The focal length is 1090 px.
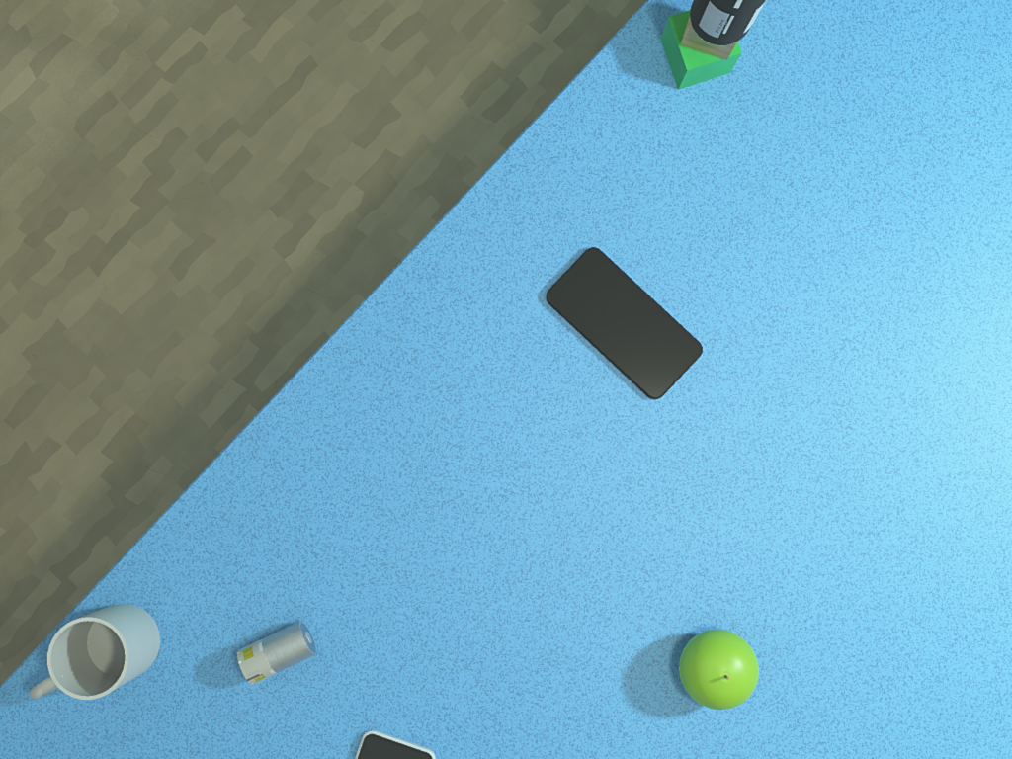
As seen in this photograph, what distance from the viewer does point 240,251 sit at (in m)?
1.67

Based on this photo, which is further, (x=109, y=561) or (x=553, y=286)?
(x=109, y=561)

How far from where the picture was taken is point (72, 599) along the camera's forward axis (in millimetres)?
1640

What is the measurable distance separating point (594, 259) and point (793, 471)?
0.872 feet

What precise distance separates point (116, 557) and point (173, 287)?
417mm

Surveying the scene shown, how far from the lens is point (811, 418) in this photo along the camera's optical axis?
3.289ft

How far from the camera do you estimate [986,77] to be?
102.4 centimetres

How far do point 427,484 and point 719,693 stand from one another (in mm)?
313

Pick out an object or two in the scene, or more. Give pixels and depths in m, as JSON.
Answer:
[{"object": "battery", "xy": [276, 652], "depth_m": 0.956}]

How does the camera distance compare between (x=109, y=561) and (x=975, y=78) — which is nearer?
(x=975, y=78)

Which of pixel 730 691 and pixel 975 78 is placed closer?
pixel 730 691

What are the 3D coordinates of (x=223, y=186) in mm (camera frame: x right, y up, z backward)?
(-433, 297, -1681)

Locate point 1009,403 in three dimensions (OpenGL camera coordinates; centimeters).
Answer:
(46.1, -2.2, -100.3)

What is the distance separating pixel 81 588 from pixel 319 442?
0.83m

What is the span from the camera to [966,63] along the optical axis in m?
1.02

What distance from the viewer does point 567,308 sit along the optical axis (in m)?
1.00

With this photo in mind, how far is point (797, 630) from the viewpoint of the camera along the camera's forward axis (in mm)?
990

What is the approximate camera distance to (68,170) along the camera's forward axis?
168.3cm
